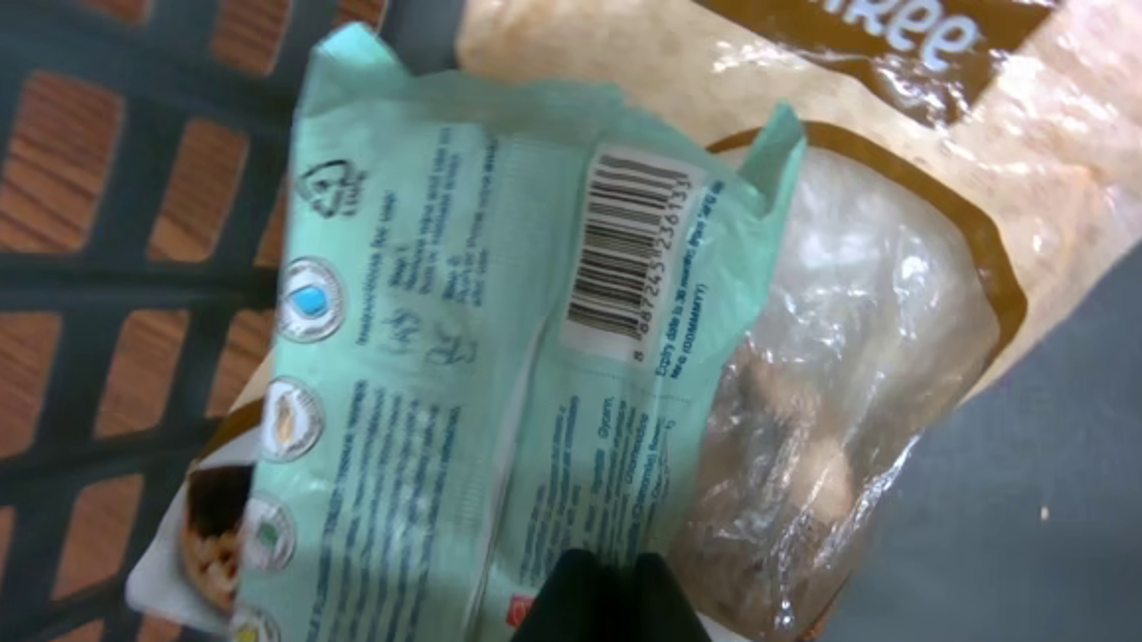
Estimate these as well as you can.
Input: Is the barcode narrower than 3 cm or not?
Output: Yes
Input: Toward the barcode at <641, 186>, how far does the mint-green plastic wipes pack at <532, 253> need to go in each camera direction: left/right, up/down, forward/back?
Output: Right by 1.5 cm; up by 0.9 cm; back by 0.4 cm
